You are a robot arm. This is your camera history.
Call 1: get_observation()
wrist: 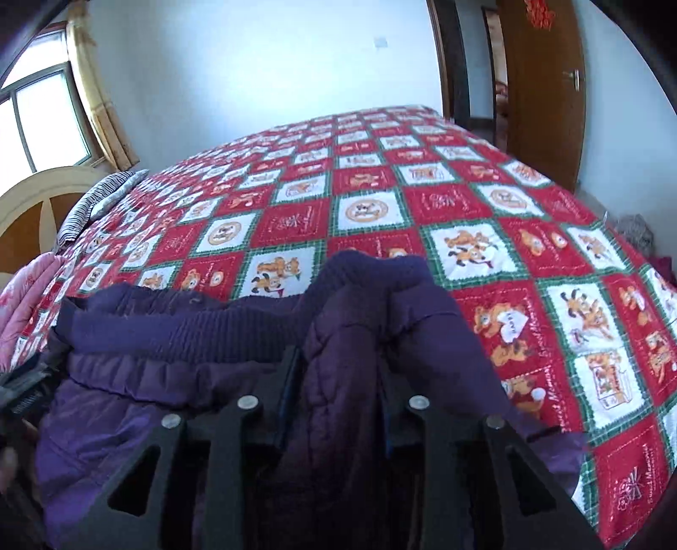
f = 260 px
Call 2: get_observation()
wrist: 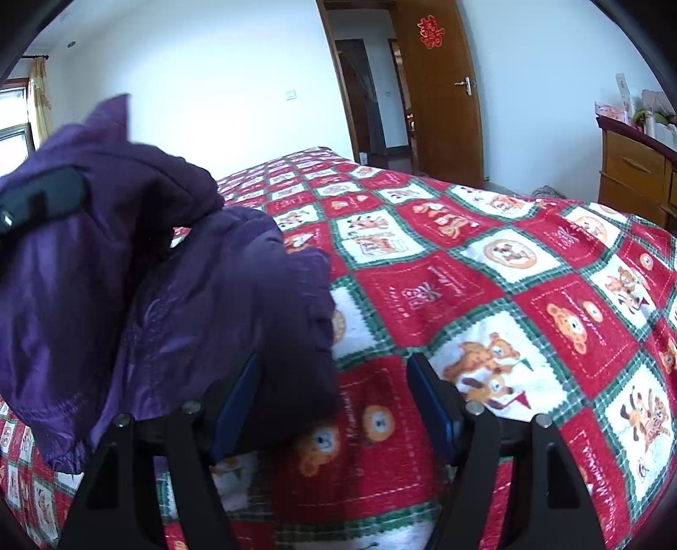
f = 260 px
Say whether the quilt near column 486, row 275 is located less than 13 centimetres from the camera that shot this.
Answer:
nope
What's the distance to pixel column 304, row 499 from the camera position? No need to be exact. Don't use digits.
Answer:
eleven centimetres
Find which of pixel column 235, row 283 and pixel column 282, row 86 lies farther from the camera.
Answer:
pixel column 282, row 86
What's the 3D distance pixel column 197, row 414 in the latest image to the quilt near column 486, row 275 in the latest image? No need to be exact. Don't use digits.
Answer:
twenty-one centimetres
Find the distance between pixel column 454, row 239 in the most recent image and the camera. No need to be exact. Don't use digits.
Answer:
twenty-six centimetres
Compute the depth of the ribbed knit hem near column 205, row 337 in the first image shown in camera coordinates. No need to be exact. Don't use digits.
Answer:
fifteen centimetres
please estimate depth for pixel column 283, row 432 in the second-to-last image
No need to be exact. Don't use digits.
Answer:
seven centimetres
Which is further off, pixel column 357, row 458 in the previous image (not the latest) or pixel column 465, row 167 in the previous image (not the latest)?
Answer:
pixel column 465, row 167 in the previous image (not the latest)
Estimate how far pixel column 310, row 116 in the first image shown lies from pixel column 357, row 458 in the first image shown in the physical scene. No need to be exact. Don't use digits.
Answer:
two hundred sixteen centimetres
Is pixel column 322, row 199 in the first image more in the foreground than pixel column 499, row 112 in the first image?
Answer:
yep
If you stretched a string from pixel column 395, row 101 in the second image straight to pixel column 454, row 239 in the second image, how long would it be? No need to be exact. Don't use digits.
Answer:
four hundred twenty-nine centimetres
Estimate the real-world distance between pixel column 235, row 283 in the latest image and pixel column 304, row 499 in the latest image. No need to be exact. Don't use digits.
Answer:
thirteen centimetres
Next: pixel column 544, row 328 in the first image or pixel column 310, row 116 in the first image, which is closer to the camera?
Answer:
pixel column 544, row 328 in the first image
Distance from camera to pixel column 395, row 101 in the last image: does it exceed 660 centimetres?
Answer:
nope
